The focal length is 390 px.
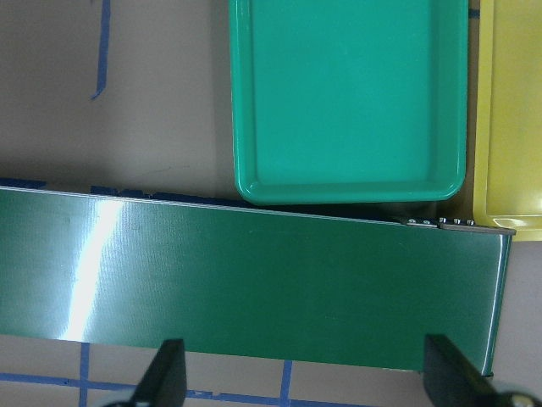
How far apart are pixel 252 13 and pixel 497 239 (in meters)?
0.349

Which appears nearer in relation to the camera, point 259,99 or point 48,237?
point 48,237

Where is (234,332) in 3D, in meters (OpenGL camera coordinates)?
(-0.040, -0.132, -0.404)

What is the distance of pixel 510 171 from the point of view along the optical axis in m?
0.449

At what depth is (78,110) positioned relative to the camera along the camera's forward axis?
446 millimetres

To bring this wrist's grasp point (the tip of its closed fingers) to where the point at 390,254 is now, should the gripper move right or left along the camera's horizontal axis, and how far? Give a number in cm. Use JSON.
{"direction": "right", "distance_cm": 10.7}

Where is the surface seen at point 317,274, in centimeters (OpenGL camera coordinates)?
(4.5, -7.1, -39.7)

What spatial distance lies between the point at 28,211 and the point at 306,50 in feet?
1.094

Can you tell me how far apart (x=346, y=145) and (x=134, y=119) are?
0.243 meters

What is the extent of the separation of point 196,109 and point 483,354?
1.328 feet

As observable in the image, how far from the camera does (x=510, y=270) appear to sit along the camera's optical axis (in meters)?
0.468

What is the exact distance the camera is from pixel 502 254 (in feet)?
1.299

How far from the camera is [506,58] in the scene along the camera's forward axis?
0.436m

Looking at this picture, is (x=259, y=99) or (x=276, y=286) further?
(x=259, y=99)

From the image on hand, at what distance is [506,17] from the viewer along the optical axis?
43.2 cm

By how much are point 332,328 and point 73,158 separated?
34.5 centimetres

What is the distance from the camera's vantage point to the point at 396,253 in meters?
0.395

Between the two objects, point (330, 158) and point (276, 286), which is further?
point (330, 158)

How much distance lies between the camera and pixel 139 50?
440 millimetres

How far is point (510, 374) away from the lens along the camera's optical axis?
482 mm

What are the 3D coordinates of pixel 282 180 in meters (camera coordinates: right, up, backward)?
(0.011, 0.027, -0.450)

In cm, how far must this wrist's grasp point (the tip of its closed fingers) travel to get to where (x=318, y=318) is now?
25.2

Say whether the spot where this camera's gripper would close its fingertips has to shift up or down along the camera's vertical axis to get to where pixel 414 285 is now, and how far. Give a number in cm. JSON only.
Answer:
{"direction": "down", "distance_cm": 2.5}

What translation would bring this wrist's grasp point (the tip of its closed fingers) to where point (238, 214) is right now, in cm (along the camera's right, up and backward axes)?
(-4.6, 4.6, -22.9)

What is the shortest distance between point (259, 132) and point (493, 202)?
0.279 meters
